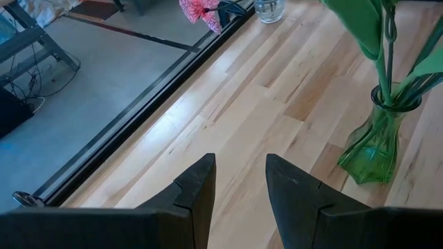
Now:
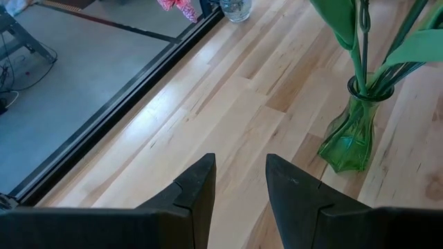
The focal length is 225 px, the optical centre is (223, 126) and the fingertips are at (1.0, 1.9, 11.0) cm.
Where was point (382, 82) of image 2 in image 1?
[409, 93]
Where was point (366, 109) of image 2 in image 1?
[391, 120]
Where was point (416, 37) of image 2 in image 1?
out of view
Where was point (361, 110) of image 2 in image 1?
[385, 120]
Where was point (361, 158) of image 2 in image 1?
[385, 169]
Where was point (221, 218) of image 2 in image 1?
[238, 228]
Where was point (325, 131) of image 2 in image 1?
[346, 141]
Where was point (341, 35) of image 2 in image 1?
[366, 45]
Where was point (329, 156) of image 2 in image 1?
[350, 167]
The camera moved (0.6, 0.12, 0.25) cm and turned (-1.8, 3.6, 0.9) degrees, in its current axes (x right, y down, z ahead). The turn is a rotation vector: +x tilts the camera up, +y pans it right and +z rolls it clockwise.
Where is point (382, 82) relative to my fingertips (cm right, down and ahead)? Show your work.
In image 1: (409, 93)
Lens distortion: small
Without the rotation = (409, 93) rotated by (1.8, -3.6, -0.9) degrees = (387, 85)
Shift in x = 387 − 382 = 5 px, too small to triangulate
Depth ≈ 18.5 cm
Right of the camera ≈ 13.3 cm
Down from the camera ≈ -3.6 cm
Offset = (right, down, depth) − fingertips = (13.3, -3.6, 18.5) − (1.0, 1.9, 11.0) = (12.3, -5.5, 7.5) cm
If I closed now, would that point be between the fingertips? no
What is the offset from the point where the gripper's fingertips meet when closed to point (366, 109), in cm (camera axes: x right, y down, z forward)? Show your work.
In image 1: (391, 120)
Lens distortion: small
Without the rotation = (391, 120) rotated by (1.8, -3.6, -0.9) degrees = (370, 111)
Shift in x = 370 − 366 = 4 px, too small to triangulate
Depth ≈ 21.3 cm
Right of the camera ≈ 13.7 cm
Down from the camera ≈ -1.6 cm
Offset = (right, down, depth) − fingertips = (13.7, -1.6, 21.3) − (1.0, 1.9, 11.0) = (12.7, -3.5, 10.3) cm
If I closed now, would that point be between the fingertips? no
